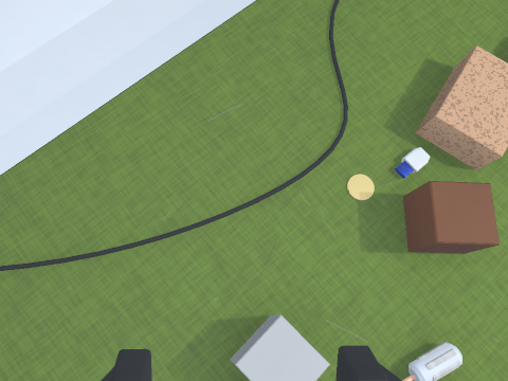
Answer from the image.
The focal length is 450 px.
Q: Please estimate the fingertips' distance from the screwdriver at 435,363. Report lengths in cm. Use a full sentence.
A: The screwdriver at 435,363 sits 31.8 centimetres from the gripper's fingertips.
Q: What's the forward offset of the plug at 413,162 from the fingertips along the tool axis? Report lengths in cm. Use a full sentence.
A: To be level with the plug at 413,162, the gripper must still advance 31.4 centimetres.
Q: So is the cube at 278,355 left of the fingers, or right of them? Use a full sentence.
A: To bring the tool in line with the cube at 278,355, nudge it right.
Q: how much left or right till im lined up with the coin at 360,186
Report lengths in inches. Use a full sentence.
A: The left-right offset of the coin at 360,186 with respect to the end effector is 5.4 inches to the right.
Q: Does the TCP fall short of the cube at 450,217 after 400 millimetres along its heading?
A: no
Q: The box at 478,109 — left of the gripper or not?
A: no
